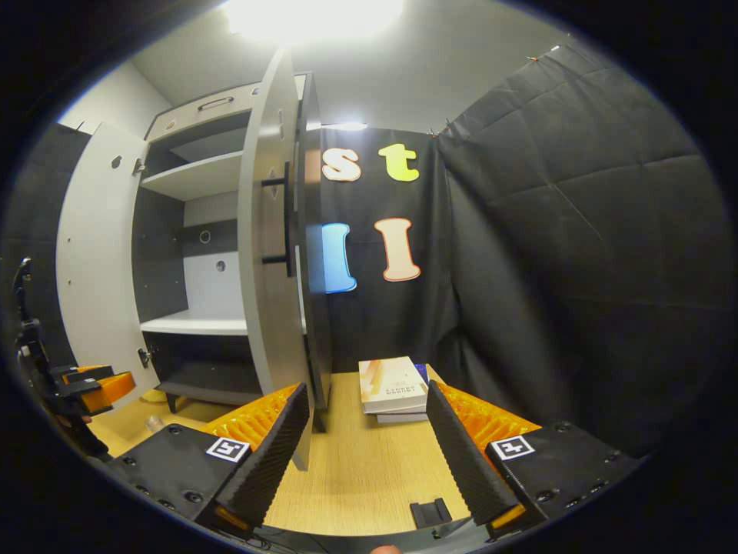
distance from camera to the point at (244, 228)?
(A) 11.7 cm (B) 3.5 cm (C) 6.4 cm (D) 21.6 cm

D

Need depth of the point at (212, 354) from the camera.
(A) 115.4 cm (B) 72.6 cm (C) 45.7 cm (D) 28.8 cm

B

Judging by depth only, is the point at (560, 235) nearer to the viewer than the point at (439, 324)?
(A) No (B) Yes

B

Judge whether the point at (532, 126) lies more than 110 cm away from the camera.
(A) Yes (B) No

B

